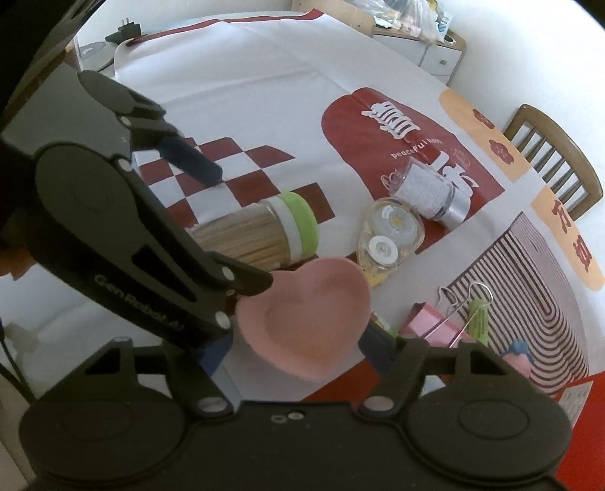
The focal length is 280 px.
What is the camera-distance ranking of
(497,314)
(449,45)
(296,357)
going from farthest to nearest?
(449,45)
(497,314)
(296,357)

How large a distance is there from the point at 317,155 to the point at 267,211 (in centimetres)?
11.2

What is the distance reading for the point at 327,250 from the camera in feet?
0.680

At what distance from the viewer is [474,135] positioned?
0.352 meters

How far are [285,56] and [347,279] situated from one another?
40.7 cm

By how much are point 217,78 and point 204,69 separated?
0.041 metres

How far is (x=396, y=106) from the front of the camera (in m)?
0.323

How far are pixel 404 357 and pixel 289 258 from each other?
9.7 cm

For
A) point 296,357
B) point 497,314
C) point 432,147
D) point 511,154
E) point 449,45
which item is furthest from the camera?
point 449,45

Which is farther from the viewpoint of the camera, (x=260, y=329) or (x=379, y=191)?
(x=379, y=191)

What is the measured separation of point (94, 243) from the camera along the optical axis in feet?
0.209

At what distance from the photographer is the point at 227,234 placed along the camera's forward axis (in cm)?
15.8

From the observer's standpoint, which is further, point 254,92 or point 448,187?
point 254,92

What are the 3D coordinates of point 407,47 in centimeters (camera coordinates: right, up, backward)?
(32.6, 61.9, -60.8)

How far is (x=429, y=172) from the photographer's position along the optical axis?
209 mm

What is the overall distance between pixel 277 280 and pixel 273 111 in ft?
0.737

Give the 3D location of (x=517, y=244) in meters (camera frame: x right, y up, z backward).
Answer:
(0.236, 0.015, -0.233)

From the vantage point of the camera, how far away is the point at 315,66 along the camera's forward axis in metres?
0.357

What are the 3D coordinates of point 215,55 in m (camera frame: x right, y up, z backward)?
(-0.128, 0.320, -0.349)

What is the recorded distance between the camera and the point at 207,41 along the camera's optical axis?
1.253 ft

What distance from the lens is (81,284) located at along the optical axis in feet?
0.218

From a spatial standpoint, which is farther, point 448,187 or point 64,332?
point 448,187

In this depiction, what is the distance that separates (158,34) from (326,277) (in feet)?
2.103
